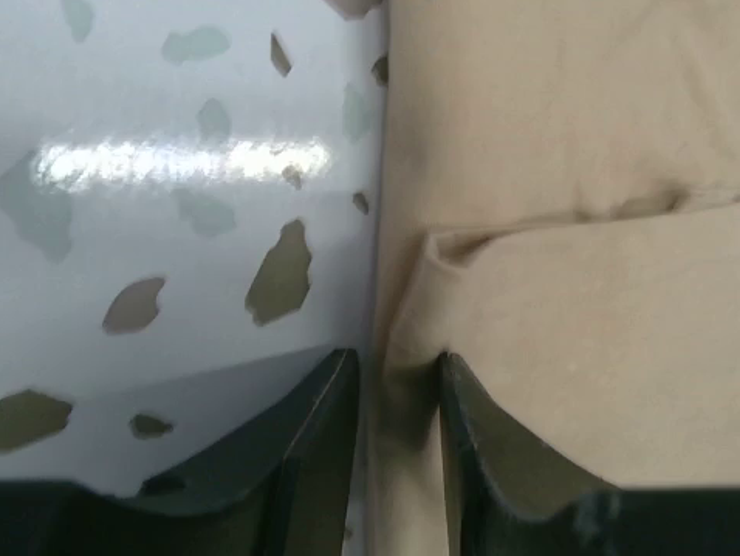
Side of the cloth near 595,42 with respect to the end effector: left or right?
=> right
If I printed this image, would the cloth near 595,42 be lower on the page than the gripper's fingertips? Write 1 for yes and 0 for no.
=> 0
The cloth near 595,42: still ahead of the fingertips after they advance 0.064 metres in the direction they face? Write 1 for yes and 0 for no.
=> 1
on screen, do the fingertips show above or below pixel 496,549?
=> above
